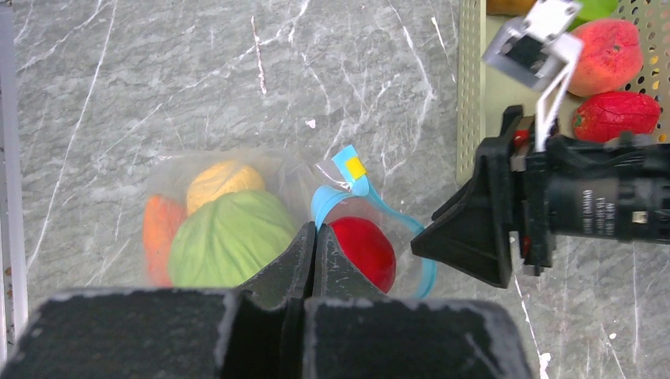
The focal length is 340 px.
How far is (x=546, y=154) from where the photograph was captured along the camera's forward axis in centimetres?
18.3

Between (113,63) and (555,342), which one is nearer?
(555,342)

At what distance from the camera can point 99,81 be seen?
1.285 feet

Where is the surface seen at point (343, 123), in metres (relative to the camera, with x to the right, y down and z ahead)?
(0.011, -0.079, 0.394)

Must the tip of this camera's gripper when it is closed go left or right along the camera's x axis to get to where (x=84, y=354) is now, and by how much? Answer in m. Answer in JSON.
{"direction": "left", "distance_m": 0.016}

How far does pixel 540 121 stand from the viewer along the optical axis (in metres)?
0.188

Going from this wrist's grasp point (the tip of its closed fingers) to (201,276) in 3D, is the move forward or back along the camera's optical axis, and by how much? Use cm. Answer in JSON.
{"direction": "forward", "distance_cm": 6.1}

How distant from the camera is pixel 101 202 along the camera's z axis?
1.199 feet

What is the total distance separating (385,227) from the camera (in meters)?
0.370

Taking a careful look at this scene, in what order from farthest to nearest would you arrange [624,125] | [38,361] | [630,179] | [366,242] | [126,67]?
[126,67], [624,125], [366,242], [630,179], [38,361]

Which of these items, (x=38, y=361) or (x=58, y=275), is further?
(x=58, y=275)

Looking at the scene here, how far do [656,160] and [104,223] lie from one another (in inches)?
17.92

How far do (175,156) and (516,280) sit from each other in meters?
0.398

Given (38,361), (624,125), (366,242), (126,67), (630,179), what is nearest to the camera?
(38,361)

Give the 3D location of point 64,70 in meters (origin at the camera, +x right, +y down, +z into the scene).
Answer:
(-0.315, -0.141, 0.393)

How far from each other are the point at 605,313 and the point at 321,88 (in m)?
0.400

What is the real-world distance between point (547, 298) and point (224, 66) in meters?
0.447

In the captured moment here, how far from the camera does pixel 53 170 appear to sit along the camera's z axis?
37.0 centimetres

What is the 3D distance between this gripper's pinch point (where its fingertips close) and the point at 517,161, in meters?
0.118

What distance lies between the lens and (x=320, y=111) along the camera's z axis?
395 mm

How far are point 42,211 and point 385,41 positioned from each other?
43.3cm

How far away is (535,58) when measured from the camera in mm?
182

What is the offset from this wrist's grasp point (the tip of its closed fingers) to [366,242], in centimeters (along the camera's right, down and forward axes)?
(3.0, 2.0, 10.0)

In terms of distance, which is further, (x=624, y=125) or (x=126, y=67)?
(x=126, y=67)

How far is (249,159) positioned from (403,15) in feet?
0.861

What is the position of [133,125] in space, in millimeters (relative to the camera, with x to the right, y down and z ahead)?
(-227, -75, 384)

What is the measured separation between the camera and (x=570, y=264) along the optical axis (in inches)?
14.65
